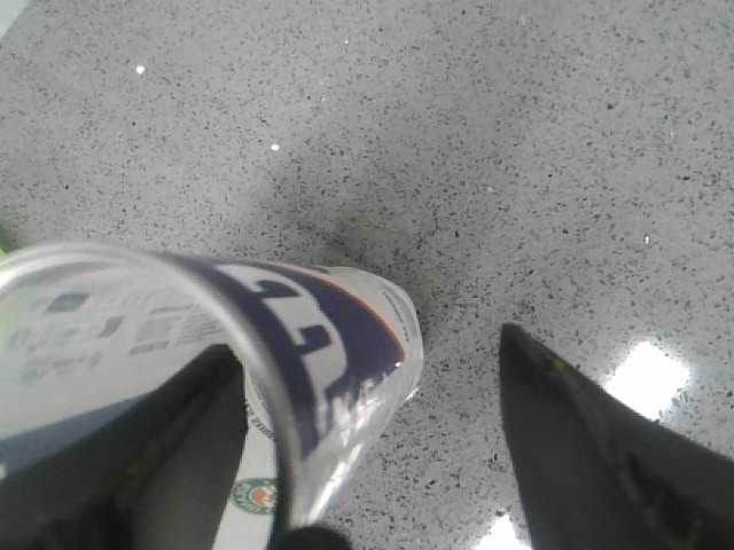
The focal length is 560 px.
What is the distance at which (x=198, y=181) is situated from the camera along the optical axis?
13.06 inches

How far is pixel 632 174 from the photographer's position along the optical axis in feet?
0.902

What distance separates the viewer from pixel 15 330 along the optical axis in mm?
116

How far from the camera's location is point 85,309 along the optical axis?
0.132m

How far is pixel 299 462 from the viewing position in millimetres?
102

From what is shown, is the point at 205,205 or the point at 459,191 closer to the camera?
the point at 459,191

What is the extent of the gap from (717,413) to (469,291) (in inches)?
4.81

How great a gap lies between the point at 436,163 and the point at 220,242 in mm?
131

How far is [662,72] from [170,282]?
0.261m

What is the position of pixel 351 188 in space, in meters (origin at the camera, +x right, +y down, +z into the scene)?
(-0.009, -0.033, 0.308)

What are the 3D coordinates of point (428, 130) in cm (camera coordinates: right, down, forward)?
(3.2, -6.4, 30.1)

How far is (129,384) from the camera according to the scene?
0.148 meters

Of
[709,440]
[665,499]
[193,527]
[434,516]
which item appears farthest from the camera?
[434,516]

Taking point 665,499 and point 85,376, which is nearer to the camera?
point 665,499

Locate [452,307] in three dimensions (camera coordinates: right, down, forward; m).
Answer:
(0.043, 0.030, 0.288)

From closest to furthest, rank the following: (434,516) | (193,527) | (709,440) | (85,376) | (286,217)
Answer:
(193,527) < (85,376) < (709,440) < (434,516) < (286,217)

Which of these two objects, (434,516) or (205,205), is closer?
(434,516)

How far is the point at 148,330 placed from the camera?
0.507 ft

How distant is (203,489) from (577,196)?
23.6 cm

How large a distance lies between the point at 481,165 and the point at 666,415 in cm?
14.7

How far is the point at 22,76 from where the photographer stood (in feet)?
1.209

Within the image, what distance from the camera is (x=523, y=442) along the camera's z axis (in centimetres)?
10.7

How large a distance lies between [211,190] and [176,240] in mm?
36
